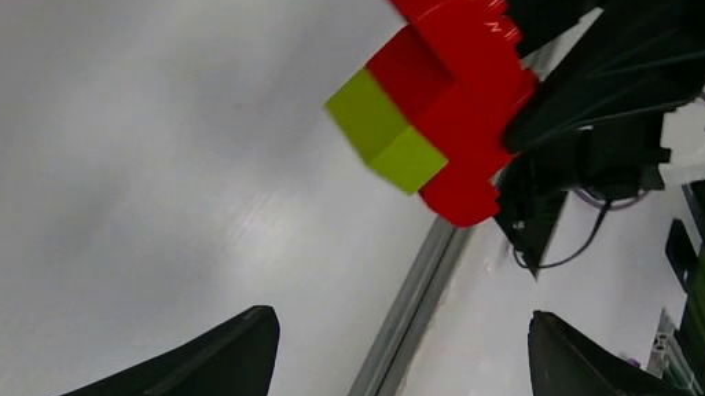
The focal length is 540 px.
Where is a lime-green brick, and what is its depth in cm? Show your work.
Position in the image: (379, 132)
Opposite edges: (341, 88), (425, 183)
Size in the image = √((425 − 341)² + (183 − 88)²) = 127 px
Physical size ≈ 4.3 cm
Distance = focal length × physical size / size in the image = 540 × 4.3 / 127 = 18.3 cm
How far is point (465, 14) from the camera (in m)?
0.144
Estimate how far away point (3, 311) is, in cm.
26.2
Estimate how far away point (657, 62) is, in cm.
18.9
